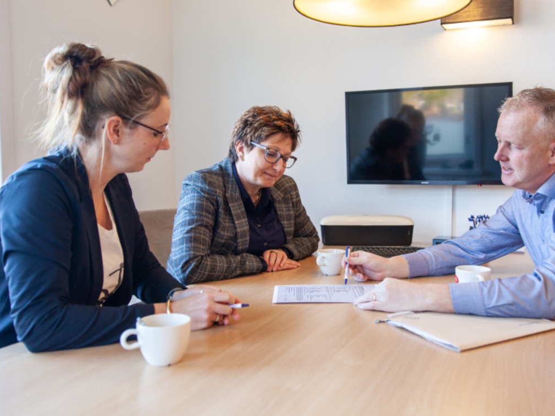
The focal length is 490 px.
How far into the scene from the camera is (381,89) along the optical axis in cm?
282

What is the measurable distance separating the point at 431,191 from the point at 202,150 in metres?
1.56

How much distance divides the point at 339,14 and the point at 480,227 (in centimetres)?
85

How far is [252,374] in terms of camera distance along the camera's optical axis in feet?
2.53

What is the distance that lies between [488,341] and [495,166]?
1.90 m

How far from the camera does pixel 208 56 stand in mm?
3331

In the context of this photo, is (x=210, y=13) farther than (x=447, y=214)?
Yes

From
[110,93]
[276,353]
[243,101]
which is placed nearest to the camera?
[276,353]

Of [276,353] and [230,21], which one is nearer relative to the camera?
[276,353]

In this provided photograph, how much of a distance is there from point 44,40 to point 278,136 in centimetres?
141

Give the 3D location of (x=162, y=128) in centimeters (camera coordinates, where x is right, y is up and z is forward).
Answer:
(-28, 19, 123)

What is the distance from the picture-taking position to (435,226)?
279 cm

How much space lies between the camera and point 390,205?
9.55 ft

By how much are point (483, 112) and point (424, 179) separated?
1.57 ft

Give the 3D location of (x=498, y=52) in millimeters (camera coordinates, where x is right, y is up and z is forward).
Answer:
(1197, 846, 2566)

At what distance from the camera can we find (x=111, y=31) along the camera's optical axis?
2.94m

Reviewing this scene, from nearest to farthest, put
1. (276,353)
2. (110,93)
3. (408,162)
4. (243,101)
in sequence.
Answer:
(276,353)
(110,93)
(408,162)
(243,101)

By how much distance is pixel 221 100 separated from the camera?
130 inches

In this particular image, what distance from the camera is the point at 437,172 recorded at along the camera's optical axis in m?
2.69

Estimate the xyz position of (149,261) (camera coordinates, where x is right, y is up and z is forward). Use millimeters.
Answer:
(-358, -151, 1425)

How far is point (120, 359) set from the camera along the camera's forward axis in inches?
33.9

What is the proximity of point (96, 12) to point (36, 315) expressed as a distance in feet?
7.75

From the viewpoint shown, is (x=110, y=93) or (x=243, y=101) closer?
(x=110, y=93)
